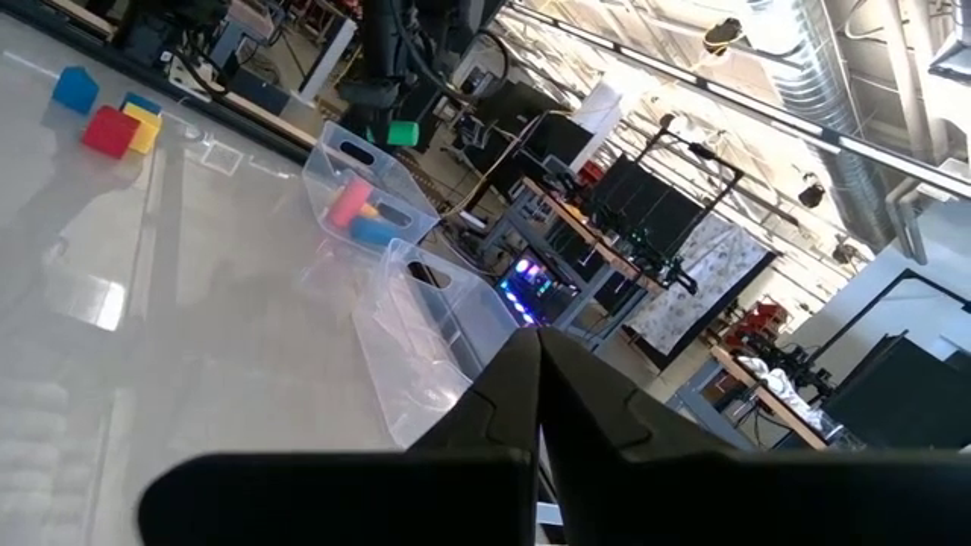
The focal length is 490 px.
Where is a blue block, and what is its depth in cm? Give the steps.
Location: (76, 90)
Edge pixels: (68, 108), (85, 71)
Size in pixels = sqrt((85 - 68)^2 + (108 - 71)^2) = 41 px
Physical size ≈ 3.7 cm
Distance from the camera = focal length * physical size / size in pixels = 490 * 3.7 / 41 = 44.2 cm
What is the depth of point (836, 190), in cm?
467.3
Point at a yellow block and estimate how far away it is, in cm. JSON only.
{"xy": [149, 128], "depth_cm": 44.5}
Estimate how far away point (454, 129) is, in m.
4.934
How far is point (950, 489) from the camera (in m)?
0.034
